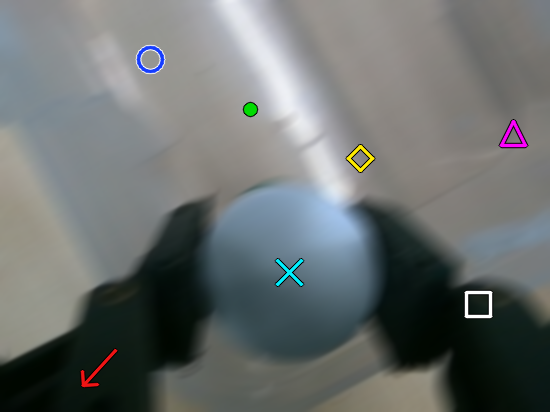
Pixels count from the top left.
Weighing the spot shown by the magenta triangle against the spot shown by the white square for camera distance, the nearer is the spot shown by the white square.
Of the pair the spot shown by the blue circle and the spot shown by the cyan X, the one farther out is the spot shown by the blue circle.
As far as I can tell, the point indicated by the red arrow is 1.9 inches from the camera.
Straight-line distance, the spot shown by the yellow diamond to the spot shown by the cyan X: 5.1 inches.
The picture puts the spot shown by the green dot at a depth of 7.6 inches.
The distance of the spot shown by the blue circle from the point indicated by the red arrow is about 7.0 inches.
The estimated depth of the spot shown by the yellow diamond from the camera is 7.7 inches.
